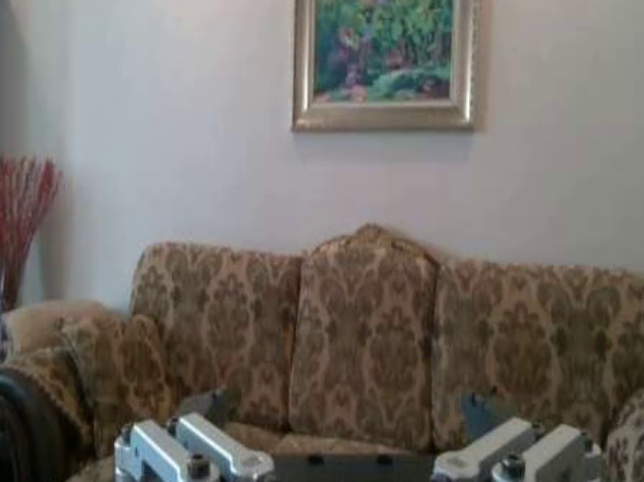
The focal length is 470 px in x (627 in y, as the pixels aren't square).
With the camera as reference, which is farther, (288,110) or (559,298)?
(288,110)

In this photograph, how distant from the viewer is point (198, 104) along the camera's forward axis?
2317 millimetres

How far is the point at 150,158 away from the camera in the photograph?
7.813ft

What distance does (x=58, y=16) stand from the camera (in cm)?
250.8

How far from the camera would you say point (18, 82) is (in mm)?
2577

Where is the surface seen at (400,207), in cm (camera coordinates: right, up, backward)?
(34.8, 11.2, -208.4)

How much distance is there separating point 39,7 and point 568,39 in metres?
2.641

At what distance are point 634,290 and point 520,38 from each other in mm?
880

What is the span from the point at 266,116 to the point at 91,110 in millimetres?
987

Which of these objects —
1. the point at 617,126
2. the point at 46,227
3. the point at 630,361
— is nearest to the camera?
the point at 630,361

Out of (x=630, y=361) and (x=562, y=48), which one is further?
(x=562, y=48)

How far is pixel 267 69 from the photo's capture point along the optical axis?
2227mm

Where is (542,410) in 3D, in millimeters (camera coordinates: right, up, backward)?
(741, -428, -1577)

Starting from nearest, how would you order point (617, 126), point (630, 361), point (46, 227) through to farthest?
point (630, 361), point (617, 126), point (46, 227)

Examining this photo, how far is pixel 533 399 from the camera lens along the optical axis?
5.215 ft

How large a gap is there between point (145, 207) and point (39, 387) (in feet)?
3.450

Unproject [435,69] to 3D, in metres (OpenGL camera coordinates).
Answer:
(0.488, 0.553, -2.033)

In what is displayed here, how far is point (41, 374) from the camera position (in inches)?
58.41

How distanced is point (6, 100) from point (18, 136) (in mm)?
173

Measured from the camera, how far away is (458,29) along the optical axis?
1.999 m

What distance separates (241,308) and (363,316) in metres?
0.495

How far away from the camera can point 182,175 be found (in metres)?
2.338
